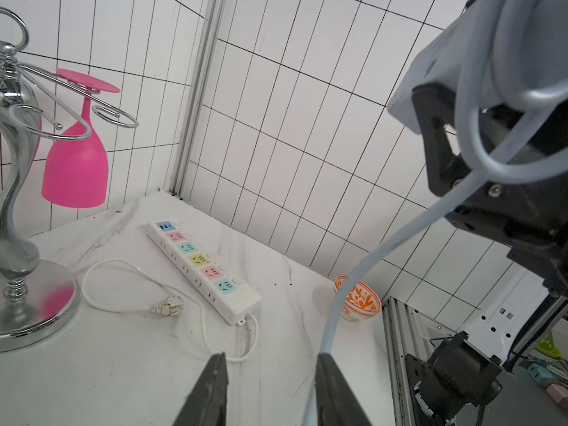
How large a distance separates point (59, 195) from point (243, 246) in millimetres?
427

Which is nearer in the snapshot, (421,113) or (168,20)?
(421,113)

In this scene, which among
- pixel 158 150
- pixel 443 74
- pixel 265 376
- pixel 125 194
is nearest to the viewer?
pixel 443 74

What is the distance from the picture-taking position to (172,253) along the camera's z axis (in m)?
0.552

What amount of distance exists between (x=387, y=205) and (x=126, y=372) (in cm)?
62.9

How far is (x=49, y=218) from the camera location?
495 mm

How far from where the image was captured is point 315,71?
669 mm

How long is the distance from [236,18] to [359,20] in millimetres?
297

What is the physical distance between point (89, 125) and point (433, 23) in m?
0.670

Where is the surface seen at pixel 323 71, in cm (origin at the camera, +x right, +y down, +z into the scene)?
(9.2, -31.6, 66.4)

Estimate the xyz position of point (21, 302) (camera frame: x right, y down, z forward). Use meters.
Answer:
(-0.356, 0.113, 0.352)

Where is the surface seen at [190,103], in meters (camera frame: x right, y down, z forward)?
(-0.260, -0.285, 0.747)

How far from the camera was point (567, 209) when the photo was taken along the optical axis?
0.502 ft

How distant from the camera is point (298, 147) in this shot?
730 millimetres

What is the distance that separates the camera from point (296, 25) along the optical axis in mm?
651

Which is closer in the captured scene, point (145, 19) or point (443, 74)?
point (443, 74)

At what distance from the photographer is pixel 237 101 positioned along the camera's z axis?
736 mm

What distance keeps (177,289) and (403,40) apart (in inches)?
26.41

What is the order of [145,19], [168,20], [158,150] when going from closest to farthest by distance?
[145,19], [168,20], [158,150]

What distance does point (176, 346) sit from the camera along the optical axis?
415 millimetres

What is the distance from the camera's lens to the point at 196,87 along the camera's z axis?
2.401ft

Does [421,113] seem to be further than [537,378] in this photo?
No

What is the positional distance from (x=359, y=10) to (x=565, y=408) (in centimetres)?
94.7
